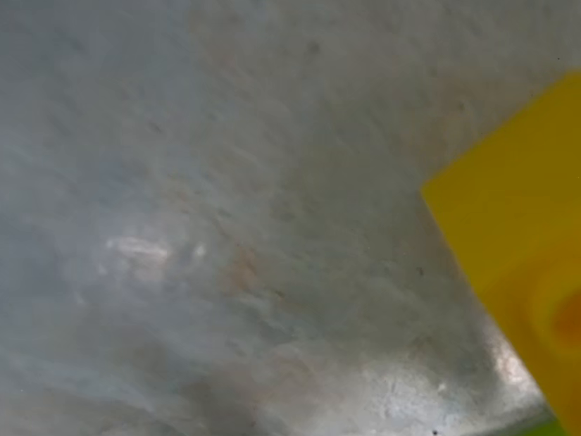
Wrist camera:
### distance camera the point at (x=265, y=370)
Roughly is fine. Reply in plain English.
The distance between the camera and the point at (x=265, y=370) comes out to 9 cm.

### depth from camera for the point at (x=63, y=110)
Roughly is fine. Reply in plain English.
The range from the camera to the point at (x=63, y=110) is 8 cm.

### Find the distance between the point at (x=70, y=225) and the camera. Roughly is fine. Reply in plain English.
The point at (x=70, y=225) has a depth from the camera of 9 cm.

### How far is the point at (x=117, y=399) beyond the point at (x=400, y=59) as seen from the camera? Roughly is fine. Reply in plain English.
From the camera, the point at (x=117, y=399) is more distant than the point at (x=400, y=59) by 2 cm.

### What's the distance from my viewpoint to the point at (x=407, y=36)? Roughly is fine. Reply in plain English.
The depth of the point at (x=407, y=36) is 7 cm.

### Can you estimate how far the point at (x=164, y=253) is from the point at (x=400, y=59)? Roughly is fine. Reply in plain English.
Going straight from the point at (x=400, y=59) to the point at (x=164, y=253) covers 5 cm.

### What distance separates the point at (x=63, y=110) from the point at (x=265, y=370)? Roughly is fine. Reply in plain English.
The vector from the point at (x=63, y=110) to the point at (x=265, y=370) has a length of 5 cm.

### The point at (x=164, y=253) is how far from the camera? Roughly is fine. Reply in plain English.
The point at (x=164, y=253) appears at a camera distance of 9 cm.

